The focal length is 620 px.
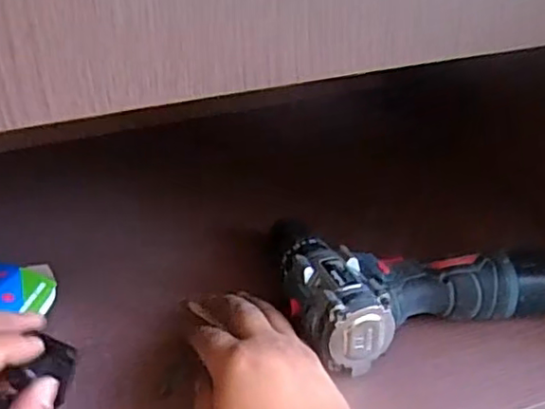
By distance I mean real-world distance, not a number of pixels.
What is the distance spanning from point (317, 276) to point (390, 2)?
0.265 meters

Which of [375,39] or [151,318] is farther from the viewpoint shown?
[375,39]

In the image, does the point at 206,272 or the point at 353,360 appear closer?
the point at 353,360

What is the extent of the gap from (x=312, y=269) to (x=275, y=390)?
0.115 metres

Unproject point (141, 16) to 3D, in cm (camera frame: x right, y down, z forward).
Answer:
(-5.7, -8.2, 27.0)

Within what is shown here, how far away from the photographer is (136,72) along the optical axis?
0.930 feet

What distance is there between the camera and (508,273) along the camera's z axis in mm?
469

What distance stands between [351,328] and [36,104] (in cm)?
25.6

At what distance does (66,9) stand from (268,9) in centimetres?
8.9

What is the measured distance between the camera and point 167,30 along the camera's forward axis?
0.910 ft

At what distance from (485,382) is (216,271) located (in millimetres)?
245

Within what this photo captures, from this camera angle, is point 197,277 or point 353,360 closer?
point 353,360

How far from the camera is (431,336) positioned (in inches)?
18.59

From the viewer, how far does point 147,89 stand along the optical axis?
29.0 centimetres

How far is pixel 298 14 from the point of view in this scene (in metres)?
0.294

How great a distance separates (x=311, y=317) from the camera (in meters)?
0.439

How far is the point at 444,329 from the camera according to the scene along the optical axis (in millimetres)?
476

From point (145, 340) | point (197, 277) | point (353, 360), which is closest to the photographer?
point (353, 360)

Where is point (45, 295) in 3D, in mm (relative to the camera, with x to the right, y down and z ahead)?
(-182, 73, 503)

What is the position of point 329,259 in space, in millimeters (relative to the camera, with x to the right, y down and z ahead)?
(44, 42, 470)

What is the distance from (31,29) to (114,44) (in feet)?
0.109

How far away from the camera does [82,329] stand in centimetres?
49.2

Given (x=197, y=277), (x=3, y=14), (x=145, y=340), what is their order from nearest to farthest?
1. (x=3, y=14)
2. (x=145, y=340)
3. (x=197, y=277)
